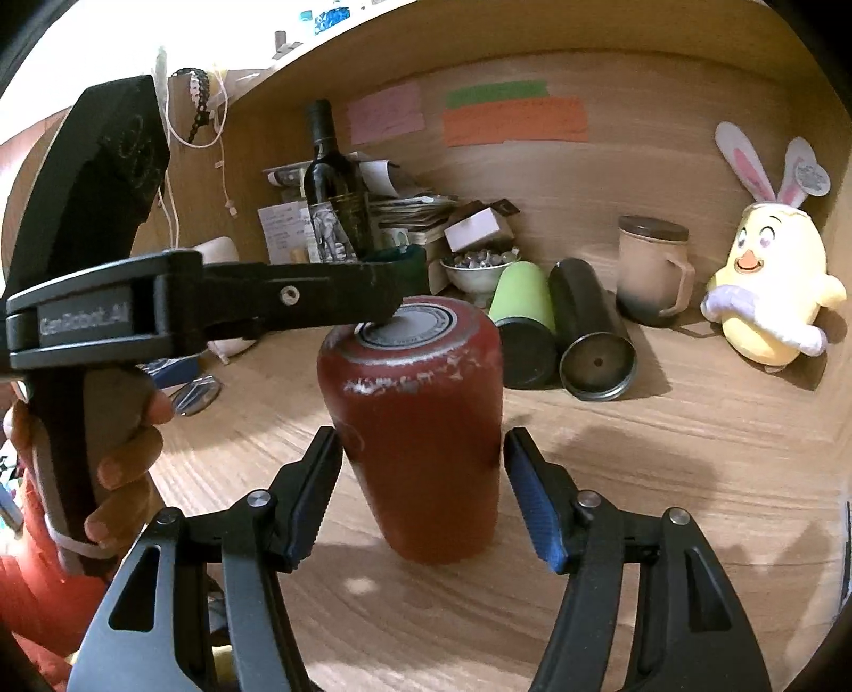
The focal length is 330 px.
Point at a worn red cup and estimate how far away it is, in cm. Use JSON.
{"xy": [421, 426], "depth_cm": 8.5}
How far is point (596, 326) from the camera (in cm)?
21.8
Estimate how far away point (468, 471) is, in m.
0.099
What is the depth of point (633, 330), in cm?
31.4
